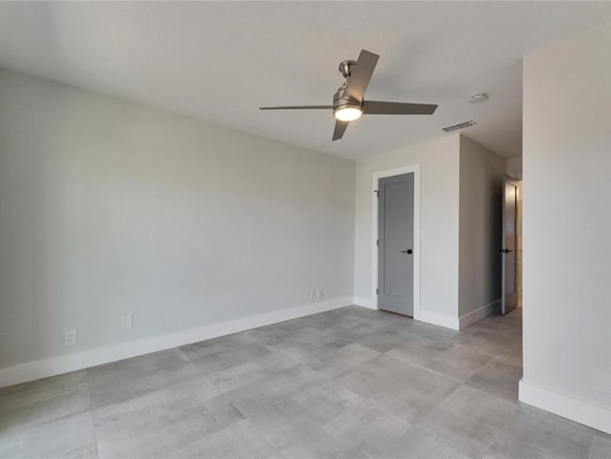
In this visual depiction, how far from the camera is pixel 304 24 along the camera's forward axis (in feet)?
6.06

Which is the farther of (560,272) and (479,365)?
(479,365)

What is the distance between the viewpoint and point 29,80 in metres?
2.50

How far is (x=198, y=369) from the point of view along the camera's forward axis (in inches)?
108

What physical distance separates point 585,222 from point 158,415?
310 cm

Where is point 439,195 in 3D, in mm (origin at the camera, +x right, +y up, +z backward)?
(1811, 456, -4007)

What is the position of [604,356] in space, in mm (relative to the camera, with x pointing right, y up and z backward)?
(1865, -791, -1841)

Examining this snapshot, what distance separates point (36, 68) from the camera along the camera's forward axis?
7.82 feet

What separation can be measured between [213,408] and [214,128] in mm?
2868

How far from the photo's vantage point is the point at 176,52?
216 cm

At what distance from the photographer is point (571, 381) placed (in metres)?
1.97

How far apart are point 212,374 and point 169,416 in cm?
61

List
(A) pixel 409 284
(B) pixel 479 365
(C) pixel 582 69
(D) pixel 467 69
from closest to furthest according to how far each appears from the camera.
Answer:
(C) pixel 582 69 < (D) pixel 467 69 < (B) pixel 479 365 < (A) pixel 409 284

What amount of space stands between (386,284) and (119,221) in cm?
368

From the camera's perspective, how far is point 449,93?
2705 millimetres

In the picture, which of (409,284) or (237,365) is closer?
(237,365)

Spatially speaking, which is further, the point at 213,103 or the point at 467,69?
the point at 213,103

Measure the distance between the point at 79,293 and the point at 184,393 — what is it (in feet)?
4.47

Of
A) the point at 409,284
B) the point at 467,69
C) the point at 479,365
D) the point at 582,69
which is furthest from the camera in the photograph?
the point at 409,284

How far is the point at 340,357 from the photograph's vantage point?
2990 mm

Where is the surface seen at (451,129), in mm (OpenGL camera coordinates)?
(1782, 1214, -3623)

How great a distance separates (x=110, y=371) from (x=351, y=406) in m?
2.14

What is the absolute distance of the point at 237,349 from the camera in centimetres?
317
